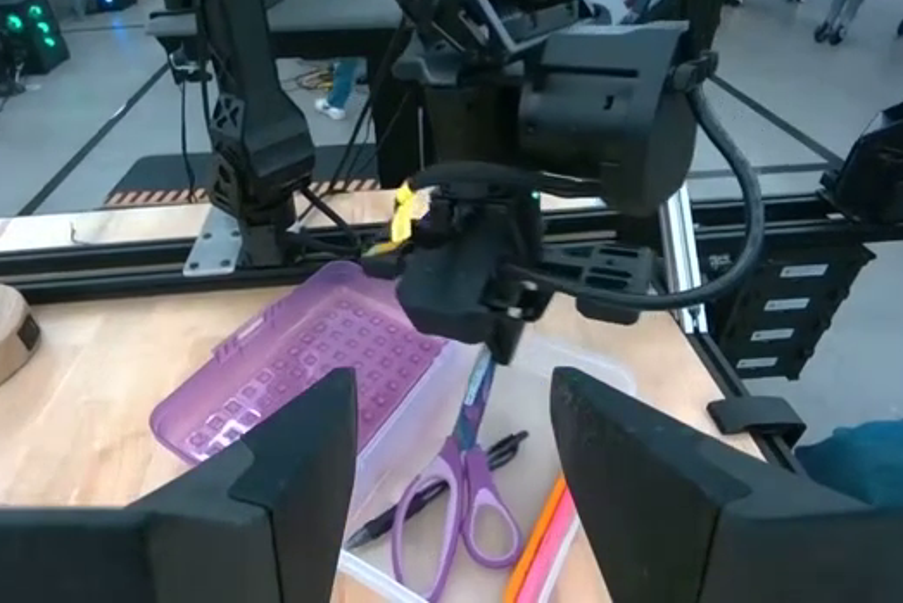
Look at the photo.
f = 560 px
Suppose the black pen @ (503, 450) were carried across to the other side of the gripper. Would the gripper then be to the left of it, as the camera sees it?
no
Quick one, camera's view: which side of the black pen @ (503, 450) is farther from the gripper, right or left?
right
